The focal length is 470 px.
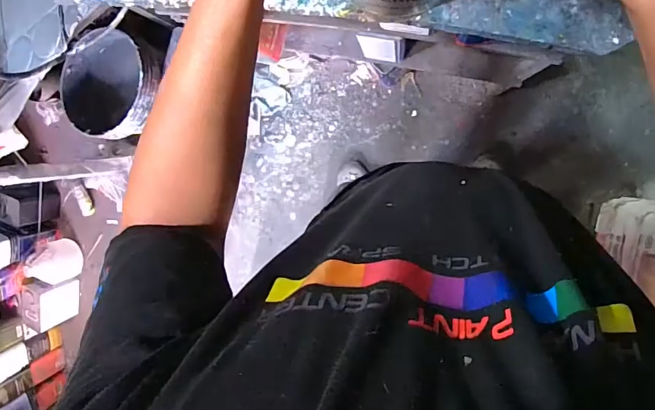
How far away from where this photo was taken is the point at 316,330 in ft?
0.768

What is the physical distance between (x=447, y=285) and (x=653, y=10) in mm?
202

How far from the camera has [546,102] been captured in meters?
1.304

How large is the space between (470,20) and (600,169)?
1.089m

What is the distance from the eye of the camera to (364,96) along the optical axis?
1382mm

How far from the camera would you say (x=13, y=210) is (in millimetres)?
1367

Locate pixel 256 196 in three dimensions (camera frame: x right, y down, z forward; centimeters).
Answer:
(-22.9, -2.5, 148.7)

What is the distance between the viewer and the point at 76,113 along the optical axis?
3.766 feet

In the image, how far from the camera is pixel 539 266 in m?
0.271

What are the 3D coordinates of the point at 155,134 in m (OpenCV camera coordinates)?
(-0.129, -0.049, 0.327)

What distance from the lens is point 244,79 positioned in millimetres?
333

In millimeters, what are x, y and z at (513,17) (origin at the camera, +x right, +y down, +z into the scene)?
(204, -207, 458)

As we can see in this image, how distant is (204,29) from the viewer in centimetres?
29.6

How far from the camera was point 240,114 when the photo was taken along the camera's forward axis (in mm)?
348
